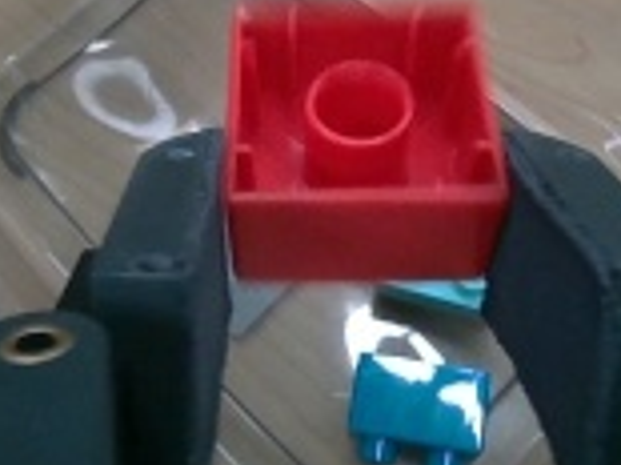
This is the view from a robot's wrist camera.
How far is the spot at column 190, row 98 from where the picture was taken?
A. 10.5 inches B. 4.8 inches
A.
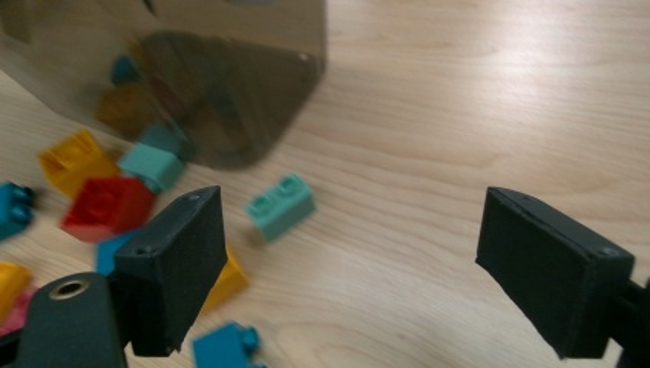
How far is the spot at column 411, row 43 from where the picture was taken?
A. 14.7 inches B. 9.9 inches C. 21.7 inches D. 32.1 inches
B.
